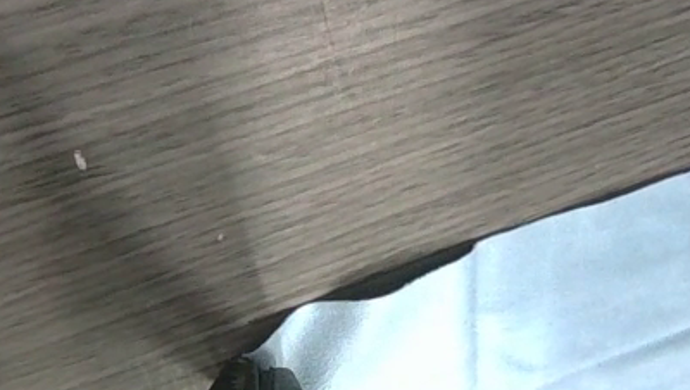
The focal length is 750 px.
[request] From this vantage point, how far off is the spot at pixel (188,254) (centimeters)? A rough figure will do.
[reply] About 13 cm from the camera.
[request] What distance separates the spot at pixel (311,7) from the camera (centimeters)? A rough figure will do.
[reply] Estimated at 11 cm.
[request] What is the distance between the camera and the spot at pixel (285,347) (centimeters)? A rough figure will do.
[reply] The spot at pixel (285,347) sits about 15 cm away.
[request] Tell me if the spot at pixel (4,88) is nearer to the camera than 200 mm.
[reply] Yes
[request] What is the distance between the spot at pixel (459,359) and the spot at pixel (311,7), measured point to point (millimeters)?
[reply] I get 91 mm.
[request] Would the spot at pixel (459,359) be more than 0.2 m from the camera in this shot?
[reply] No
